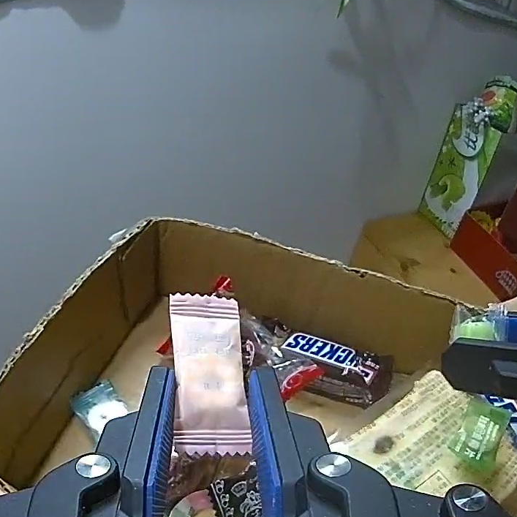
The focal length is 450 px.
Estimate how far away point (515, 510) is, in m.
0.159
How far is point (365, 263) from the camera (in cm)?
81.8
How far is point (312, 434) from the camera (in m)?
0.091
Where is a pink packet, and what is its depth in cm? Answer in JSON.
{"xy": [206, 325], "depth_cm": 13.2}
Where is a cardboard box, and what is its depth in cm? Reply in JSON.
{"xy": [474, 245], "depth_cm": 70.7}
